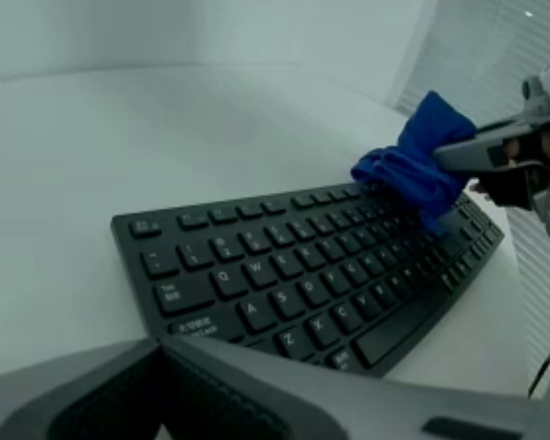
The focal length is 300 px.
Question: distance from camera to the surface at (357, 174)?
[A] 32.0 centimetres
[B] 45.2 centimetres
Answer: A

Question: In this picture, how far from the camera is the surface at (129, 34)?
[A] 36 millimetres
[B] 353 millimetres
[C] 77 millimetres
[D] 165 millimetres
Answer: B

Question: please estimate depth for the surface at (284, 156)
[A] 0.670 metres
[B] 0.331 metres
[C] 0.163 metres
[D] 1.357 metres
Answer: B

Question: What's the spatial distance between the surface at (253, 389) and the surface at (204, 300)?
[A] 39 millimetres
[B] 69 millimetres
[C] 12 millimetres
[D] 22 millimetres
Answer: B

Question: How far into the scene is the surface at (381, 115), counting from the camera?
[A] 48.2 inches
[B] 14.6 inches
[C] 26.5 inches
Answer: C

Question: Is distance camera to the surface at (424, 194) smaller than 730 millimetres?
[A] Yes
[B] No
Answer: A

